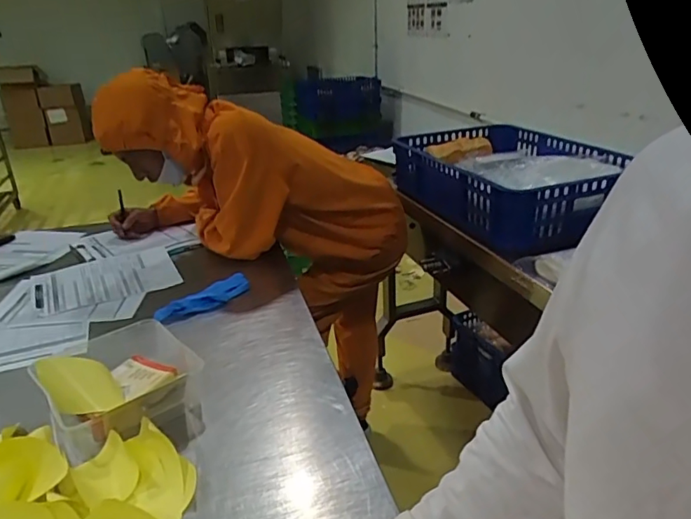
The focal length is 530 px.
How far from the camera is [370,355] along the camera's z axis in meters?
1.767

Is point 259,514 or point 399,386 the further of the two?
point 399,386

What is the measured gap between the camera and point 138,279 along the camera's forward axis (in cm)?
114.3

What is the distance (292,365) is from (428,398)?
135.0cm

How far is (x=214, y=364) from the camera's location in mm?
829

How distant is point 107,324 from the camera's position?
0.992 meters

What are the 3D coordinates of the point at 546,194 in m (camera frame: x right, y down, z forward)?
(0.397, -0.128, 1.043)

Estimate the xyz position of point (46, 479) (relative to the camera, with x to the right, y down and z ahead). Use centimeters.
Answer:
(-32.7, 24.0, 57.6)

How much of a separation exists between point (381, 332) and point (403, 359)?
0.741 ft

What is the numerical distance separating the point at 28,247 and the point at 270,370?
0.867m

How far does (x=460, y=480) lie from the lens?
0.430 metres

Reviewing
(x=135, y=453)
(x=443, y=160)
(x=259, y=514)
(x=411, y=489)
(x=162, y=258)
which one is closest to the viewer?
(x=259, y=514)

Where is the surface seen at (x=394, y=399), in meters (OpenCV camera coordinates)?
(0.189, 0.534, 2.013)

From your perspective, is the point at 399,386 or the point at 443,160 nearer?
the point at 443,160

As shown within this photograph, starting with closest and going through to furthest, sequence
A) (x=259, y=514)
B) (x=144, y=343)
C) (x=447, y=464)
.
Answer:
1. (x=259, y=514)
2. (x=144, y=343)
3. (x=447, y=464)

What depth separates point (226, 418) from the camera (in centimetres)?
72.9

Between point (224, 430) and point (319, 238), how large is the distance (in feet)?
1.961

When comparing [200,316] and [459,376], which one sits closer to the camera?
[200,316]

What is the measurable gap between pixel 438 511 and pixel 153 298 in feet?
2.677

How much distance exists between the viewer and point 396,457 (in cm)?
180.5

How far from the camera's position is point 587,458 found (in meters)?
0.257

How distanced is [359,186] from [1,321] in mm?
830

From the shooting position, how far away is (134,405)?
0.679 m
